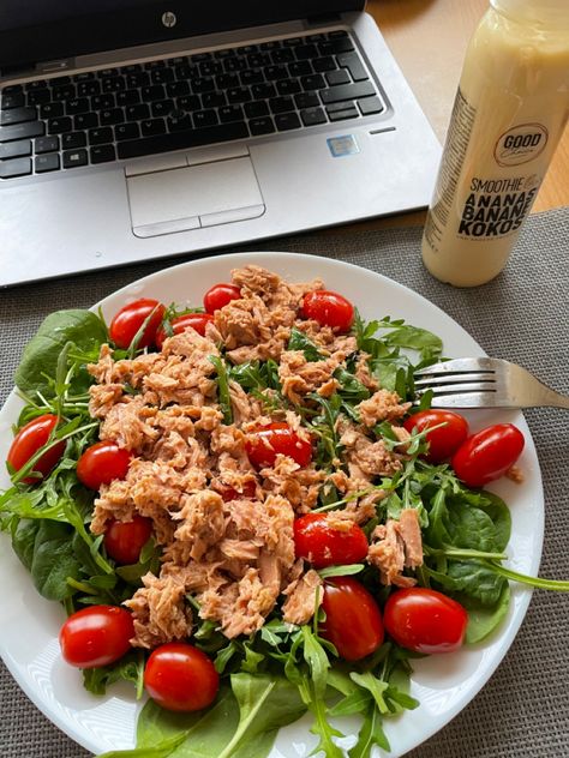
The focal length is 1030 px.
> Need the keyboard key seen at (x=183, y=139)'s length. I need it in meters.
I'd put the keyboard key seen at (x=183, y=139) at 0.080 m.
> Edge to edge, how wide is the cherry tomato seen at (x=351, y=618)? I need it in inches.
I'd estimate 1.0 in.
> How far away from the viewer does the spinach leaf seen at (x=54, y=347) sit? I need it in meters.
Looks like 0.524 m.
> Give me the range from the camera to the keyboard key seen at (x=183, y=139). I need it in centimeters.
62.8 cm.
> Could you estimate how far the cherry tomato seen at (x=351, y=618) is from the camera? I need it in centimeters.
Approximately 44.3 cm.
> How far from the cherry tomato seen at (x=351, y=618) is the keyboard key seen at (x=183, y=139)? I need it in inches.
12.7 in or so.
